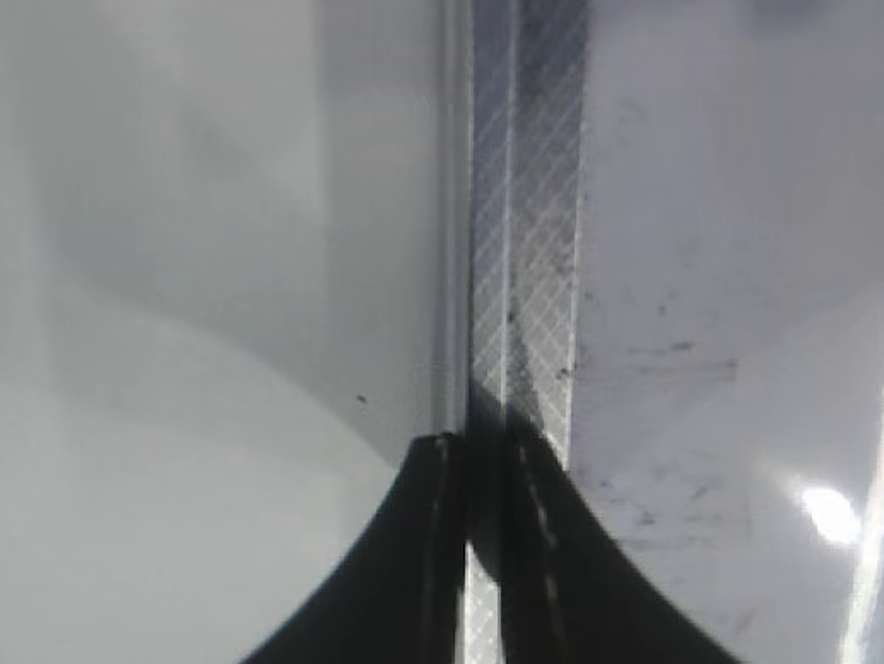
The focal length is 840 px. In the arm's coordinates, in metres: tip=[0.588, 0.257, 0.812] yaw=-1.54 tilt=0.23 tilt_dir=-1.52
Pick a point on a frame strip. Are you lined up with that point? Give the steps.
Frame strip: pixel (525, 170)
Going straight down, the gripper lands at: (469, 490)
Offset right in the image ≈ 0.007 m
Offset up in the image ≈ 0.050 m
Image right, in the arm's axes = (cos(yaw), sin(yaw)) = (cos(-1.54), sin(-1.54)) = (0.031, -1.000)
Image up, in the arm's axes = (-sin(yaw), cos(yaw)) = (1.000, 0.031)
Move = offset right · image right + offset up · image up = 0.007 · (0.031, -1.000) + 0.050 · (1.000, 0.031) = (0.050, -0.005) m
Goal = tip + move = (0.588, 0.257) + (0.050, -0.005) = (0.638, 0.252) m
Length of the move = √(0.050² + (-0.005)²) = 0.050 m
Lined up (within 0.02 m)? 0.050 ≥ 0.02, so no
